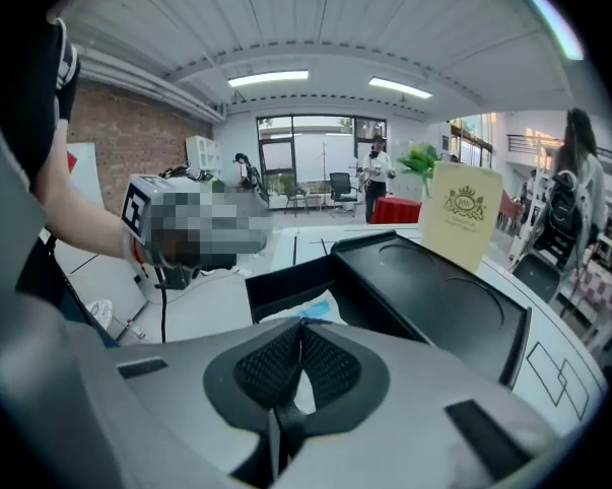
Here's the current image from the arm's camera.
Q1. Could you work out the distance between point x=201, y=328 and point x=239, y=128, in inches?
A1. Close to 170.8 in.

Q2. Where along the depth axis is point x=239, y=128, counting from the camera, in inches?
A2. About 123.6 in from the camera.

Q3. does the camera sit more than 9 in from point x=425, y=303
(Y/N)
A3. N

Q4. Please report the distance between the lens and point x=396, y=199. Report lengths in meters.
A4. Roughly 1.730 m.

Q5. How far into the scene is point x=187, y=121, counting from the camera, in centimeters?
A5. About 206.8 cm.

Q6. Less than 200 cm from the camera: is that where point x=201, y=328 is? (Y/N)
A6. Y

